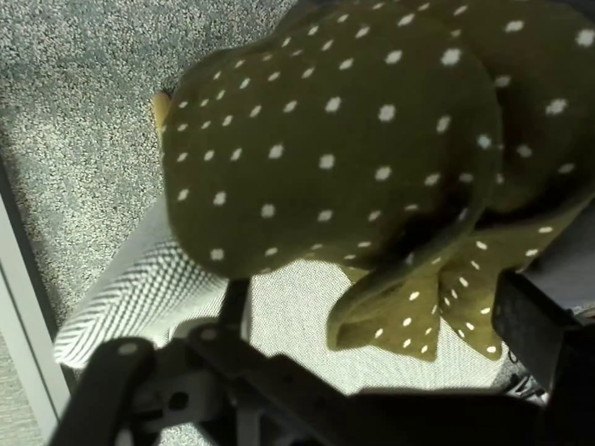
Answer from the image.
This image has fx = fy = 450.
**Question:** Distance, the green dotted cloth seen at x=324, y=155 to the surface at x=413, y=166?
**Answer:** 2.4 centimeters.

**Question:** Guess how far the green dotted cloth seen at x=324, y=155 is from the lens.
(1) 42.7 centimeters (2) 23.0 centimeters (3) 12.4 centimeters (4) 6.7 centimeters
**Answer:** (3) 12.4 centimeters

**Question:** What is the depth value of the surface at x=413, y=166?
(1) 45.9 centimeters (2) 11.9 centimeters (3) 23.4 centimeters
**Answer:** (2) 11.9 centimeters

**Question:** What's the depth to the surface at x=248, y=404?
(1) 26.8 centimeters (2) 15.6 centimeters (3) 9.1 centimeters (4) 5.3 centimeters
**Answer:** (3) 9.1 centimeters

**Question:** Is the surface at x=150, y=390 less than 6 centimeters away from where the picture was taken?
(1) No (2) Yes
**Answer:** (1) No

**Question:** Please tell me the depth of the surface at x=284, y=211 as seen from the camera.
(1) 3.5 centimeters (2) 24.6 centimeters (3) 12.8 centimeters (4) 6.7 centimeters
**Answer:** (3) 12.8 centimeters

